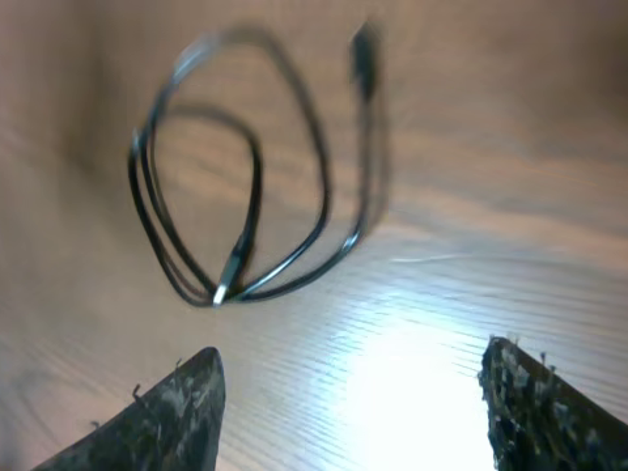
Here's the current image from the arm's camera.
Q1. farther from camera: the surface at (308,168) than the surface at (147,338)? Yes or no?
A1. No.

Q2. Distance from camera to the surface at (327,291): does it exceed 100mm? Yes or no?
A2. Yes.

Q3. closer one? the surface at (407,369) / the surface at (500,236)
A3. surface at (500,236)

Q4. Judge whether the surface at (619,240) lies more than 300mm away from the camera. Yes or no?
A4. No.

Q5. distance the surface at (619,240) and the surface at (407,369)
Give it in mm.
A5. 113

